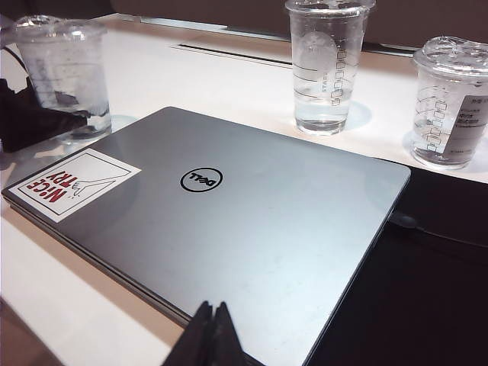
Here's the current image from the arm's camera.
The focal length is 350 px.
### How far ahead of your fingertips is the laptop located at [195, 207], counting only the way the gripper faces? Reply in plain English.
Roughly 17.4cm ahead of the tips.

### Lateral offset direction of the cup located at [451, 108] relative to the TCP: left or right? Reply in plain English.
I'd say right.

### How deep is the cup located at [451, 108] relative to the fingertips, in the gripper's pointing direction? Reply in plain English.
Looks like 24.5cm.

